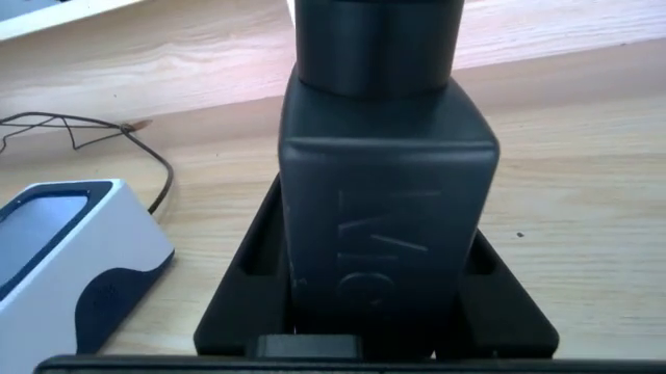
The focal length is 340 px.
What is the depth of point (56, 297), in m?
0.157
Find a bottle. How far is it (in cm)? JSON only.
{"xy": [389, 150], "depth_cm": 5.3}
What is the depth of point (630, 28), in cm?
33.4
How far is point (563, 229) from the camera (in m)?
0.163
